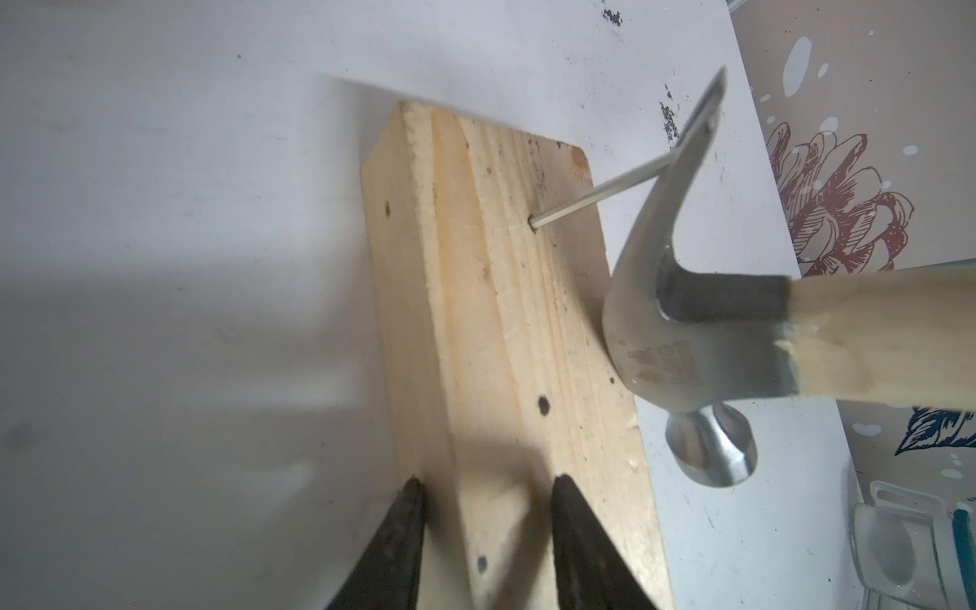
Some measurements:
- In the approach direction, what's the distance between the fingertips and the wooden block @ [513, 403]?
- 1.0 cm
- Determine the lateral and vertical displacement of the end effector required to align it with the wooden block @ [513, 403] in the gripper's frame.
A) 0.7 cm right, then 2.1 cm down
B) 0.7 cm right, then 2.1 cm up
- B)
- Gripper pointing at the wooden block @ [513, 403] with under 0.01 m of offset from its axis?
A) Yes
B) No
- B)
